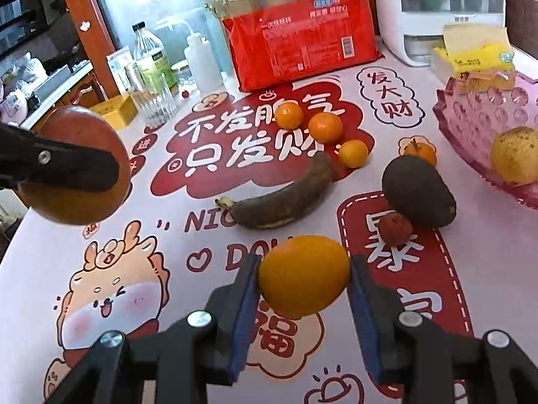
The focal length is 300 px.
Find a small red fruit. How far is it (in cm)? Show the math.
Pixel: (395, 230)
Edges: (383, 240), (406, 218)
Apparent size = sqrt((406 - 383)^2 + (240 - 218)^2) = 32 px
True size: about 2.9 cm
Depth = focal length * true size / apparent size = 300 * 2.9 / 32 = 27.2 cm
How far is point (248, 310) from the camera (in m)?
0.09
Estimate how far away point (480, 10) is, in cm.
44.0
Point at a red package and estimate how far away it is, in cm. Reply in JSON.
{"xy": [303, 46], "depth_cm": 51.8}
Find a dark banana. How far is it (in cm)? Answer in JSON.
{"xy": [285, 197], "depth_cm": 30.5}
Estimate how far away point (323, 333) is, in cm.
22.4
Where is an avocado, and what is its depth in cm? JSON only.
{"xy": [418, 192], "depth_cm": 25.6}
